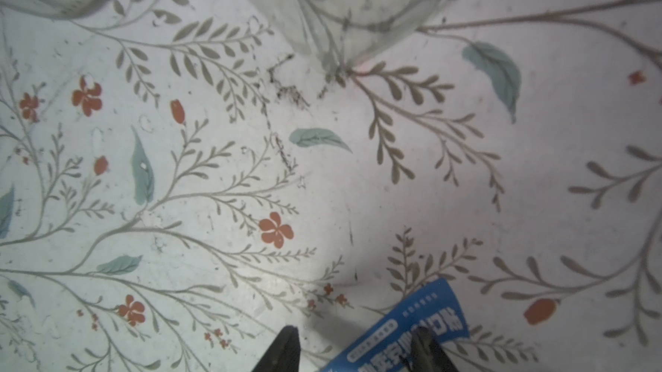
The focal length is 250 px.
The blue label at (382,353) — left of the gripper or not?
no
